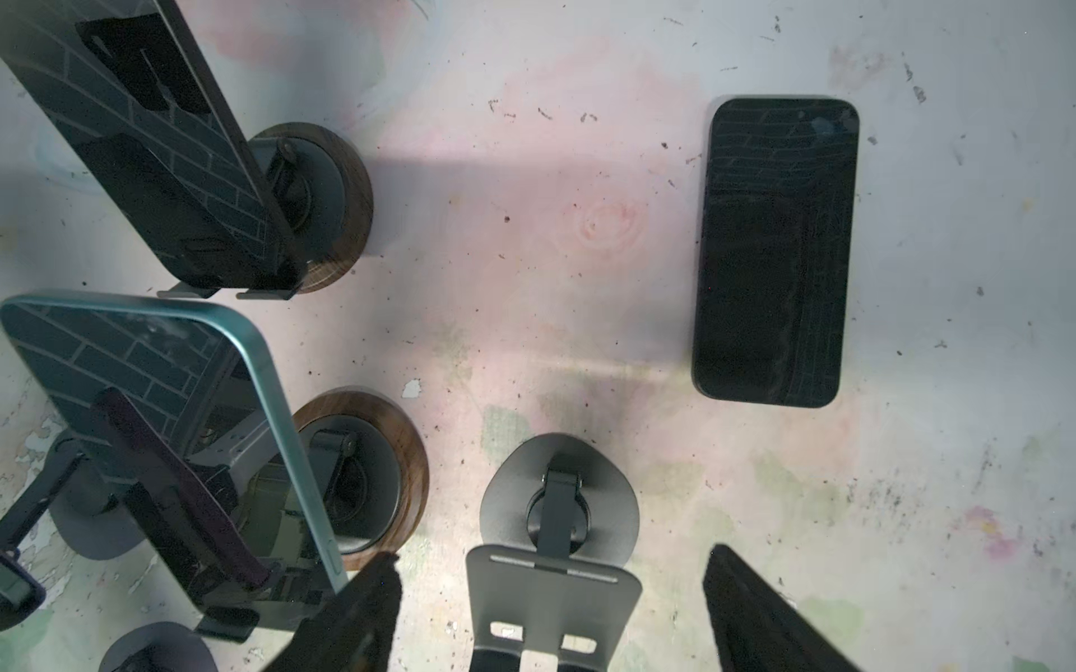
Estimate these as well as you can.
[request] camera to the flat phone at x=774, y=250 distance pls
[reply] About 19.8 centimeters from the camera.
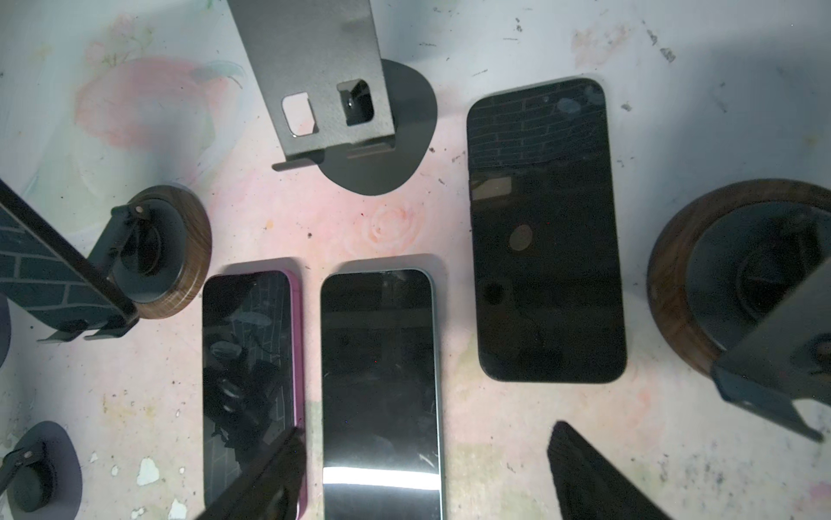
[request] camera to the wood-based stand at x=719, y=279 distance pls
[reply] About 13.5 centimeters from the camera.
